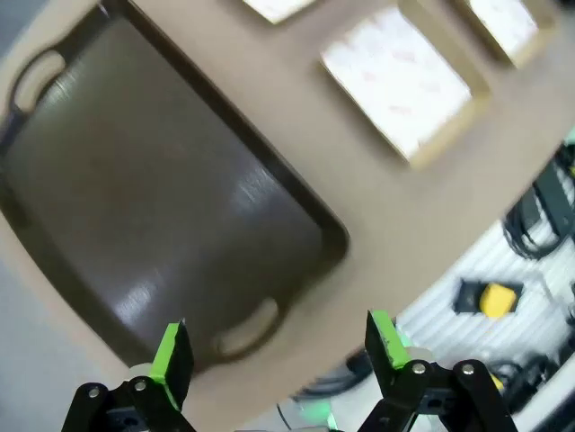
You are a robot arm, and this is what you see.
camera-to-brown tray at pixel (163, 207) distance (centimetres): 31
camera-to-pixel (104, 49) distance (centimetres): 29
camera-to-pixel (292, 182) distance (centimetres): 30
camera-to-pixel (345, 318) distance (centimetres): 34
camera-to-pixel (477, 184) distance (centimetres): 32
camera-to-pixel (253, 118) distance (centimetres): 31
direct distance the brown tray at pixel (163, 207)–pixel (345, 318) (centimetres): 23
